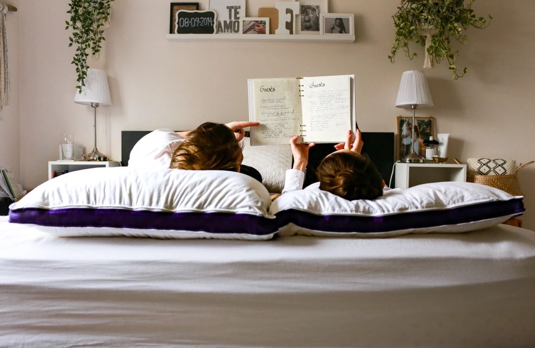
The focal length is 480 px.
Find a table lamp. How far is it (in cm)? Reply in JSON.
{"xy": [94, 100], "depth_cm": 258.9}
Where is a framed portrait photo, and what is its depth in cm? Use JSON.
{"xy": [407, 134], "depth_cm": 274.1}
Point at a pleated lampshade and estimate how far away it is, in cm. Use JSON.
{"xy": [413, 90], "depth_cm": 255.7}
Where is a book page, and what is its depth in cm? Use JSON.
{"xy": [327, 108], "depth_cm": 174.6}
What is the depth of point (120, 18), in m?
2.749
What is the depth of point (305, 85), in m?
1.770
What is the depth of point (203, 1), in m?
2.732
